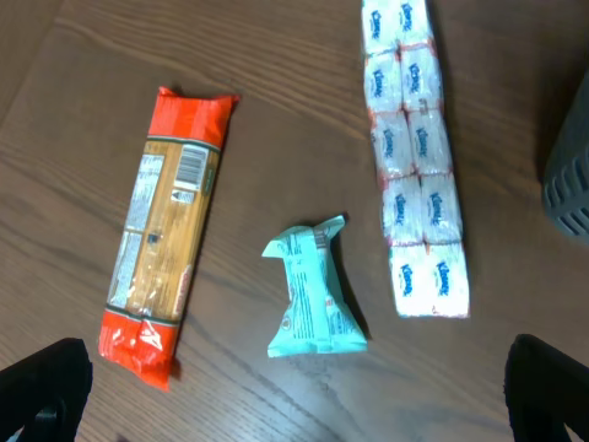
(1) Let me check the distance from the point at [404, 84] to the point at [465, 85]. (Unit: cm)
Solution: 10 centimetres
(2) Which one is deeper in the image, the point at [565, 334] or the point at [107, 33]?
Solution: The point at [107, 33]
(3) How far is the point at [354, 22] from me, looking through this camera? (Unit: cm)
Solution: 42 centimetres
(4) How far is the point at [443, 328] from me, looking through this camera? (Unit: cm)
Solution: 36 centimetres
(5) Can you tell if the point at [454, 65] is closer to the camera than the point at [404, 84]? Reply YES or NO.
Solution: NO
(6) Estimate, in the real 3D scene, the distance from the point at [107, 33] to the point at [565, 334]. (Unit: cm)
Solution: 58 centimetres
